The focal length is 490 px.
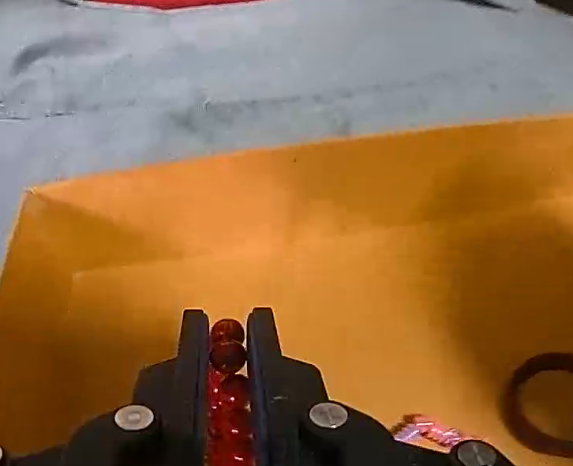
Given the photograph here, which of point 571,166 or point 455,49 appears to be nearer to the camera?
point 571,166

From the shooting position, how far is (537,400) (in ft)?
0.583

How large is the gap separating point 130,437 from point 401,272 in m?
0.179

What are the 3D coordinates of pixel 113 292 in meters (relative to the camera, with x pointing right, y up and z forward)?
(-0.084, -0.030, 0.225)

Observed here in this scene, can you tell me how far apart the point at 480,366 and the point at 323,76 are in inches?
9.75

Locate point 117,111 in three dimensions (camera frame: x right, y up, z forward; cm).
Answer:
(-12.2, 8.9, 33.2)

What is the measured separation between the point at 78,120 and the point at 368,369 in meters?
0.266

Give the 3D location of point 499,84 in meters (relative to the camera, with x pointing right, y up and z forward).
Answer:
(0.175, 0.115, 0.351)

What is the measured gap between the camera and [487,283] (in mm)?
226

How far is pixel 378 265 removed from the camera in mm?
236

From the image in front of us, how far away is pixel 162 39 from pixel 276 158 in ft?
0.894

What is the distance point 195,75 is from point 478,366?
11.52 inches

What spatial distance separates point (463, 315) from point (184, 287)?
133mm

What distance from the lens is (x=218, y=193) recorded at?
0.210 m

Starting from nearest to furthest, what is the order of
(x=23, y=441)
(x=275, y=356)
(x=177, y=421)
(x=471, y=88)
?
(x=177, y=421), (x=275, y=356), (x=23, y=441), (x=471, y=88)

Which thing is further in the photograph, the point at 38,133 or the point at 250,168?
the point at 38,133

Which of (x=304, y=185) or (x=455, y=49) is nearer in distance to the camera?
(x=304, y=185)

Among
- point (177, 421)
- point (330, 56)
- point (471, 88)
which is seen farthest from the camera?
point (330, 56)

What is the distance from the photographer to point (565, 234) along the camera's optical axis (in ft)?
0.801

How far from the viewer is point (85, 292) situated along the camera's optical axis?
0.733 ft

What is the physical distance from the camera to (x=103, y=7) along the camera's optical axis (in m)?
0.449

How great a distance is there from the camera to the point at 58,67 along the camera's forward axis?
351 millimetres

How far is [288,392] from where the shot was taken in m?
0.095
